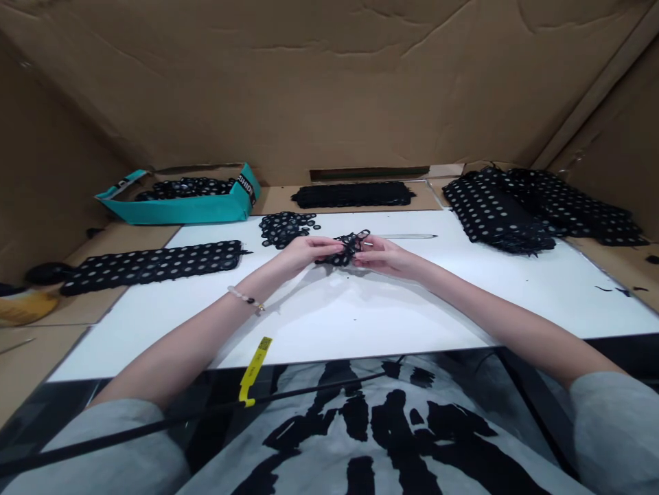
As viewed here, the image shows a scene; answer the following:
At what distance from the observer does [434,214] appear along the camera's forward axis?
53.3 centimetres

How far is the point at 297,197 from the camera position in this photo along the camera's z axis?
0.60 meters

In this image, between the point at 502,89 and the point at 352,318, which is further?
the point at 502,89

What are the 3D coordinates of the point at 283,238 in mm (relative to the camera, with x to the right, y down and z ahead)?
(-95, -25, 480)

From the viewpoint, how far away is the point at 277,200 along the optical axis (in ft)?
2.06

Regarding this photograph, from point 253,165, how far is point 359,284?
1.740ft

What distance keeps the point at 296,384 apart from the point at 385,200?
0.54 m

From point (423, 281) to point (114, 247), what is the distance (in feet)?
2.04

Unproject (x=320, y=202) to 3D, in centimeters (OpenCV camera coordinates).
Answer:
(-2.1, -15.5, 57.7)

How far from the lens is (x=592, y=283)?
34.2 cm

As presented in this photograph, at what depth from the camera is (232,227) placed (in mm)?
553

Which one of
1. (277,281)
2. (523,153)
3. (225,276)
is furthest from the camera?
(523,153)

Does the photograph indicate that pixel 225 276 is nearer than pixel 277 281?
No

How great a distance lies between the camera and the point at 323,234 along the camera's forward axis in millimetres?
507

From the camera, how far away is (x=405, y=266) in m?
0.34

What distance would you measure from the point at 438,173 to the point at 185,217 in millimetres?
729

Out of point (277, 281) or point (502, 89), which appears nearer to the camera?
point (277, 281)

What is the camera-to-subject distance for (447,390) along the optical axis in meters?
0.32

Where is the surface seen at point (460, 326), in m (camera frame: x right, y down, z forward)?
(0.193, 0.154, 0.309)

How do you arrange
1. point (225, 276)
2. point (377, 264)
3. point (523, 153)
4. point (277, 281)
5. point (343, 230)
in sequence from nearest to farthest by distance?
point (277, 281) < point (377, 264) < point (225, 276) < point (343, 230) < point (523, 153)

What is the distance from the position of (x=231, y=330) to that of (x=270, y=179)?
54.4 cm

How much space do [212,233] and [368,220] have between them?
36.8cm

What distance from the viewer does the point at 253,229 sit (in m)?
0.54
